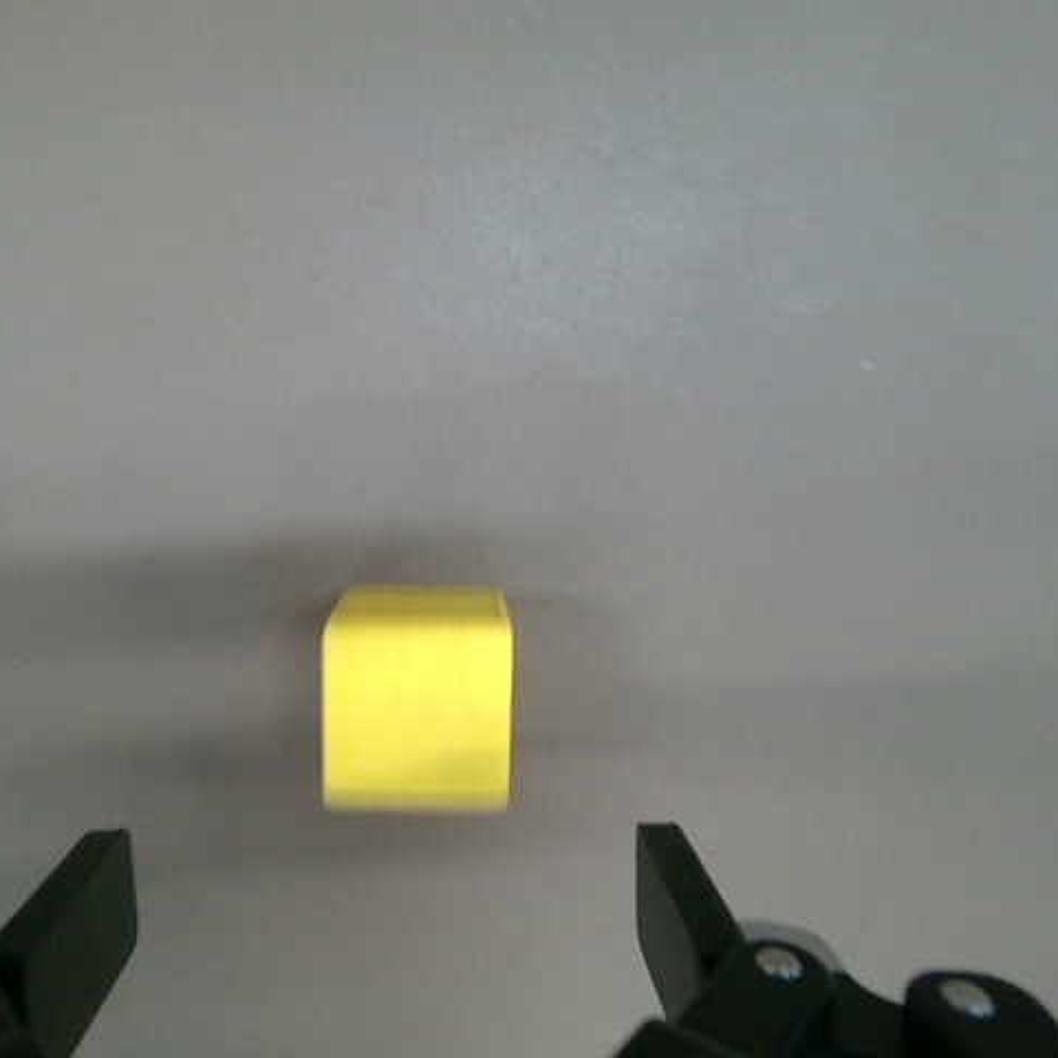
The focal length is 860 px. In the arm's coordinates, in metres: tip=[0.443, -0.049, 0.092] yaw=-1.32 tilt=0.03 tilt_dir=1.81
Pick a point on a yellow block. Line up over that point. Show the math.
Yellow block: pixel (419, 660)
Spot straight below the gripper: (397, 772)
Error right in the picture ≈ 0.006 m
Error up in the picture ≈ 0.027 m
Picture right, in the arm's axes = (cos(yaw), sin(yaw)) = (cos(-1.32), sin(-1.32)) = (0.248, -0.969)
Picture up, in the arm's axes = (-sin(yaw), cos(yaw)) = (0.969, 0.248)
Move = error right × picture right + error up × picture up = 0.006 × (0.248, -0.969) + 0.027 × (0.969, 0.248) = (0.028, 0.001) m
Goal = tip + move = (0.443, -0.049) + (0.028, 0.001) = (0.471, -0.048) m
Length of the move = √(0.028² + 0.001²) = 0.028 m
Lined up before moving (within 0.02 m)? 0.028 ≥ 0.02, so no
